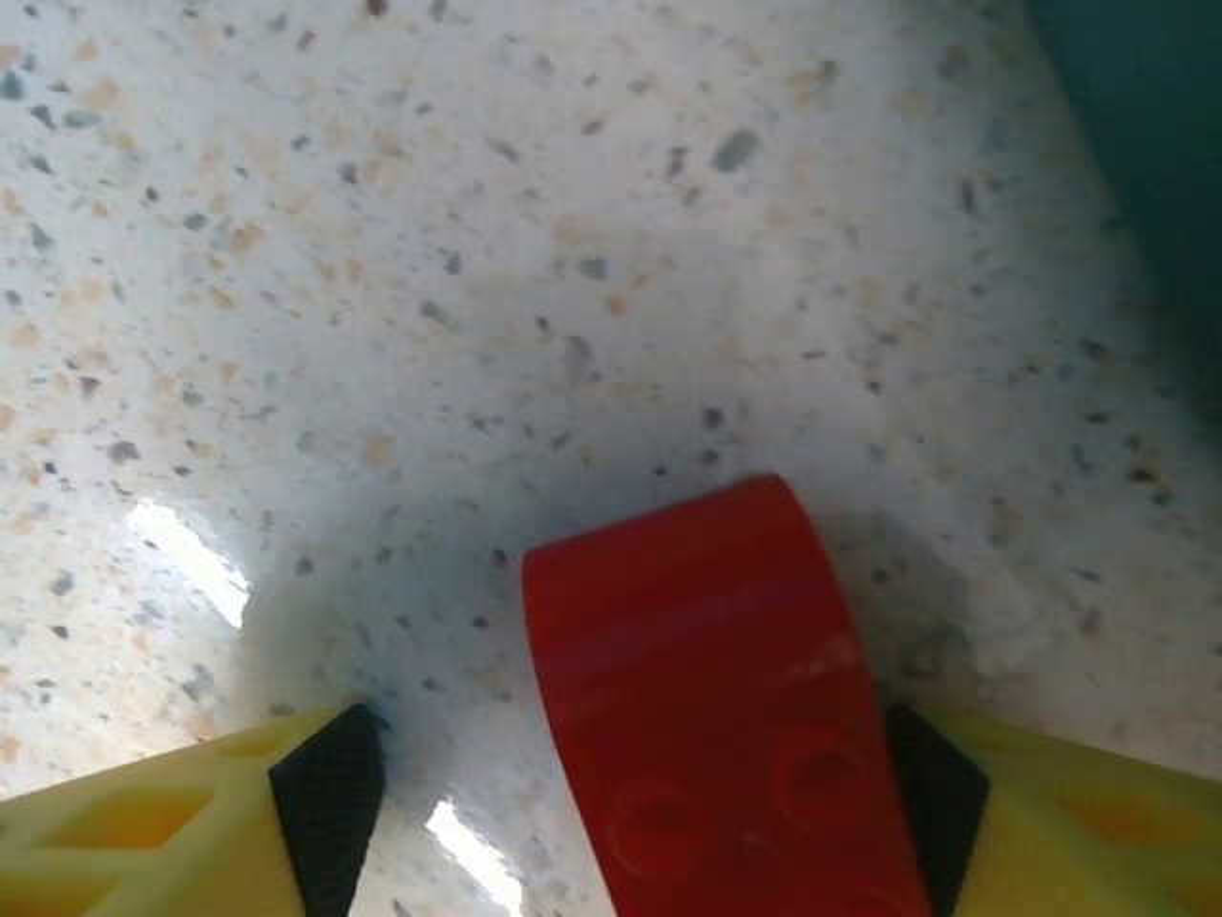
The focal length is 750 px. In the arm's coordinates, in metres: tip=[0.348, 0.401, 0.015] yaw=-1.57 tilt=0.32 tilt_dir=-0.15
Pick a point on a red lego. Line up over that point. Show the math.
Red lego: at (711, 675)
Spot straight below the gripper: (624, 743)
Gap right in the image ≈ 0.008 m
Gap up in the image ≈ 0.017 m
Image right, in the arm's axes = (cos(yaw), sin(yaw)) = (cos(-1.57), sin(-1.57)) = (0.001, -1.000)
Image up, in the arm's axes = (-sin(yaw), cos(yaw)) = (1.000, 0.001)
Move = gap right * image right + gap up * image up = 0.008 * (0.001, -1.000) + 0.017 * (1.000, 0.001) = (0.017, -0.008) m
Target = tip + move = (0.348, 0.401) + (0.017, -0.008) = (0.365, 0.393) m
Distance to move = sqrt(0.017^2 + (-0.008)^2) = 0.019 m
Lined up to begin with (within 0.02 m)? 0.019 < 0.02, so yes
